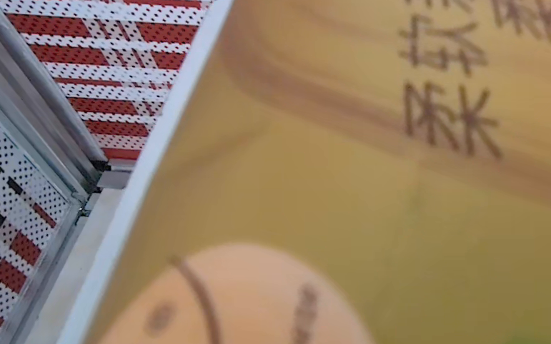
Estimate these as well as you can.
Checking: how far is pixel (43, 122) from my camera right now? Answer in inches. 23.6
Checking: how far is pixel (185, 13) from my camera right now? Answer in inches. 18.9
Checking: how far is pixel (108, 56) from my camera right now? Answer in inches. 21.6
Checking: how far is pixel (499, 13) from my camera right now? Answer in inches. 2.7
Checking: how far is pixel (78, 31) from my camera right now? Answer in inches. 20.8
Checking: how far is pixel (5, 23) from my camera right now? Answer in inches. 21.3
